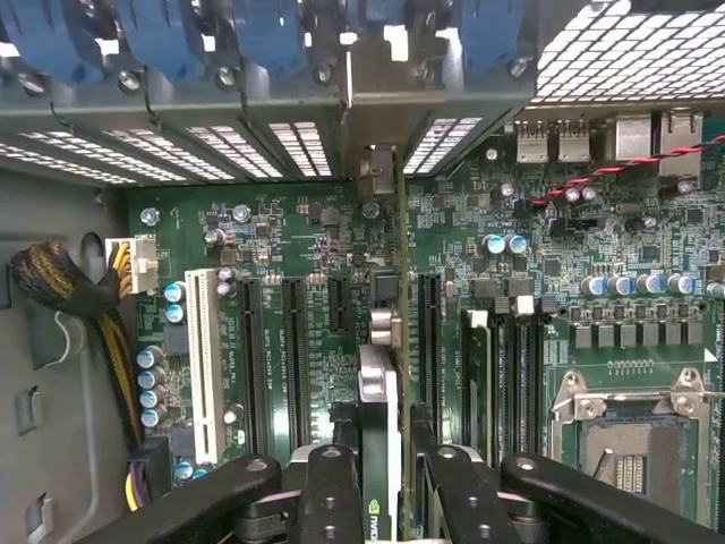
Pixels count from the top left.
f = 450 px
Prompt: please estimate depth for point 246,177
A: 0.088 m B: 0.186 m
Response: B

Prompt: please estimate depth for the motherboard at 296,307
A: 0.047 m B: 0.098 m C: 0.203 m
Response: C

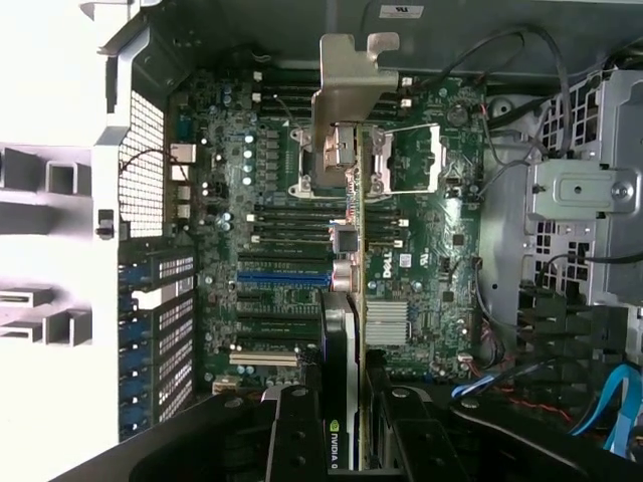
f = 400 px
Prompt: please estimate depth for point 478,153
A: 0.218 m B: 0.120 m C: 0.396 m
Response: C

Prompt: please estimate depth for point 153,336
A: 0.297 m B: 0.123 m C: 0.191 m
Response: A

